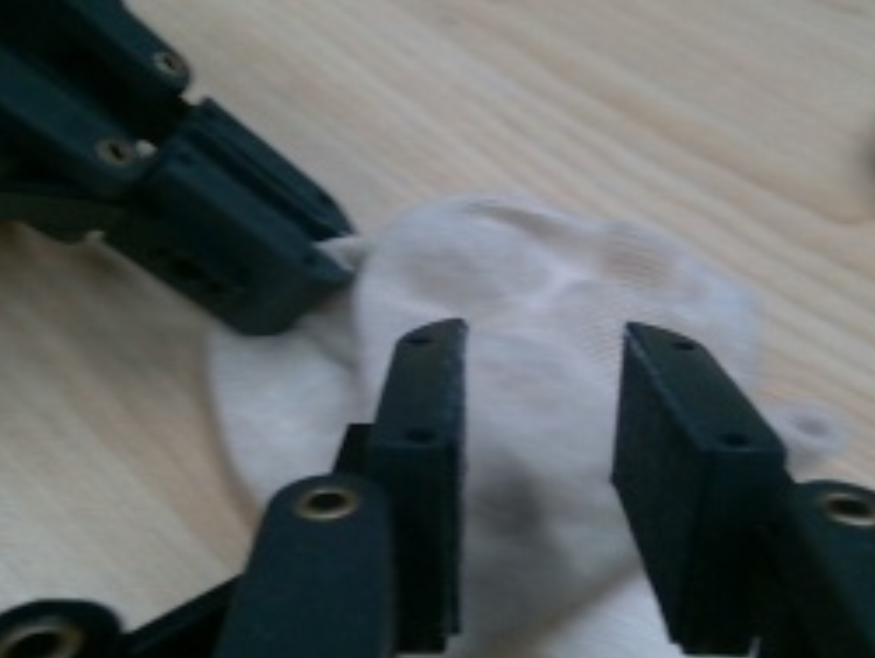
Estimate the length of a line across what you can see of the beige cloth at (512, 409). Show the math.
True span ≈ 7.7 cm
Edge pixels: (379, 235), (634, 569)
Span in the image = √((634 - 379)² + (569 - 235)²) = 420 px
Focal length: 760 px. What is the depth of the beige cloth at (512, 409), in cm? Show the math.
Distance = focal length × true span / span in the image = 760 × 7.7 / 420 = 13.9 cm
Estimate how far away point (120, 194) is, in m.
0.120
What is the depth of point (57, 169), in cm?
11.6
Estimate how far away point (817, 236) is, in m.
0.194
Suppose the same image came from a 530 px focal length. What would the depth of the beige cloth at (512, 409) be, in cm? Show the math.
Distance = focal length × true span / span in the image = 530 × 7.7 / 420 = 9.7 cm
